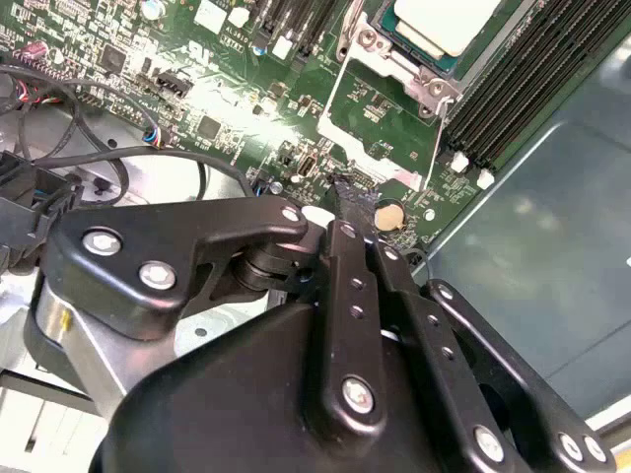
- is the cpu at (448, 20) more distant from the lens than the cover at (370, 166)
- no
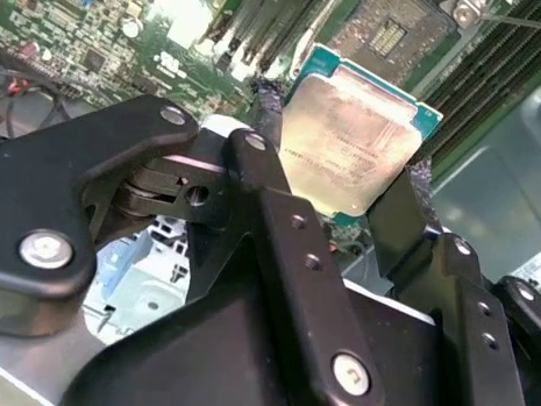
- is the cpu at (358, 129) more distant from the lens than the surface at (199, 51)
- no
